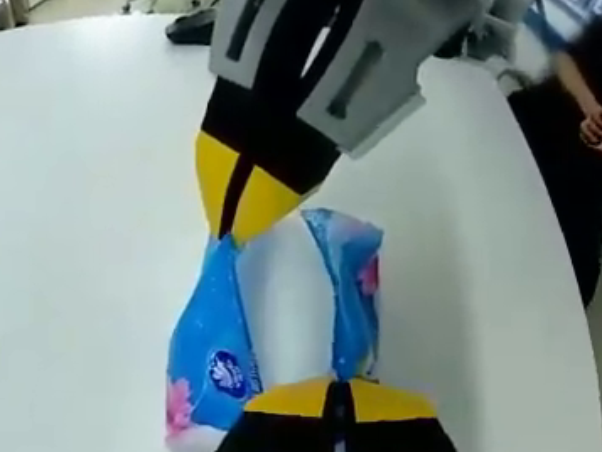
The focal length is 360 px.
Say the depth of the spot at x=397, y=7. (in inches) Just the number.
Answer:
3.2
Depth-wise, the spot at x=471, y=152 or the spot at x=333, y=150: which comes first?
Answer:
spot at x=333, y=150
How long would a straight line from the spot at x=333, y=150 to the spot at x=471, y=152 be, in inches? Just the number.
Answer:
10.0
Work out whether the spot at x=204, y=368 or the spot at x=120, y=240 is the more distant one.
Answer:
spot at x=120, y=240
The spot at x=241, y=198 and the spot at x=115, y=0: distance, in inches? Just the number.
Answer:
120.6
